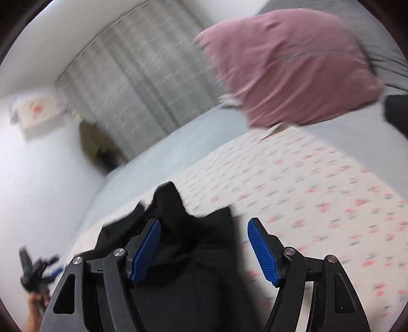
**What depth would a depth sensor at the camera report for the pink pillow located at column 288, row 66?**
~28.4 cm

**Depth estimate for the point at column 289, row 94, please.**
~32.8 cm

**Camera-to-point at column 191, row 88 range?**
~196.4 cm

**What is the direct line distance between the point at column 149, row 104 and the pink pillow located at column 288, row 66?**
~211.9 cm

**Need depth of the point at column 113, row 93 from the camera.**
~181.9 cm

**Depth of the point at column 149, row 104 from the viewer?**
~198.0 cm

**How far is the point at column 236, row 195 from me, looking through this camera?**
~31.4 cm

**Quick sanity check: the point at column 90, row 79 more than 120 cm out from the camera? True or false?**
True

